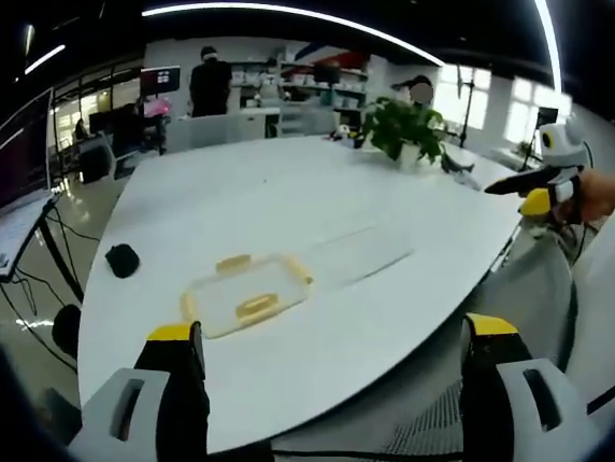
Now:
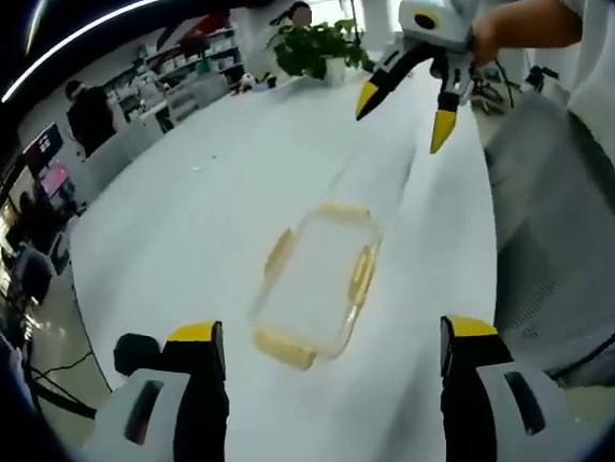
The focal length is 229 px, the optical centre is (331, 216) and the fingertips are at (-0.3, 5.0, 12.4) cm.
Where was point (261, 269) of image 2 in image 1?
[215, 265]
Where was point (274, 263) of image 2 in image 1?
[227, 268]
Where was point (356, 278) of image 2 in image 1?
[247, 306]
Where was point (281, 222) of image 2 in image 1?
[257, 250]
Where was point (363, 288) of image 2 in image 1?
[253, 317]
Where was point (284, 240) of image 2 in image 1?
[241, 260]
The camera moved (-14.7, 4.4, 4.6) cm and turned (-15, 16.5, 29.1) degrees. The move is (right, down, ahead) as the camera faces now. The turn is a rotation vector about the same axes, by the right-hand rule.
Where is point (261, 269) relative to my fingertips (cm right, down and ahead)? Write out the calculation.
In image 1: (215, 265)
Lens distortion: large, but it mostly cancels out here
With the camera's turn undone = (215, 265) rotated by (15, -16.5, -29.1) degrees = (161, 284)
Disparity in x = 161 − 261 = -100 px
Pixels from centre = 161 − 331 = -170 px
Depth = (focal length × move right − pixels from centre × move ahead) / disparity = (229 × (-14.7) − (-170) × 4.6) / (-100) = (-3366.3 − (-782)) / (-100) = -2584.3 / (-100) = 25.8 cm
Right of the camera ≈ -8.4 cm
Down from the camera ≈ 6.4 cm
From the fingertips = (right, down, depth) − fingertips = (-8.4, 6.4, 25.8) − (-0.3, 5.0, 12.4) = (-8.1, 1.4, 13.4) cm
Between the fingers? no
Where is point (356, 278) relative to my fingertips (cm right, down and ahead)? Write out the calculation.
In image 1: (247, 306)
Lens distortion: large, but it mostly cancels out here
With the camera's turn undone = (247, 306) rotated by (15, -16.5, -29.1) degrees = (221, 297)
Disparity in x = 221 − 356 = -135 px
Pixels from centre = 221 − 331 = -110 px
Depth = (focal length × move right − pixels from centre × move ahead) / disparity = (229 × (-14.7) − (-110) × 4.6) / (-135) = (-3366.3 − (-506)) / (-135) = -2860.3 / (-135) = 21.2 cm
Right of the camera ≈ 2.3 cm
Down from the camera ≈ 5.9 cm
From the fingertips = (right, down, depth) − fingertips = (2.3, 5.9, 21.2) − (-0.3, 5.0, 12.4) = (2.6, 0.9, 8.8) cm
Between the fingers? no
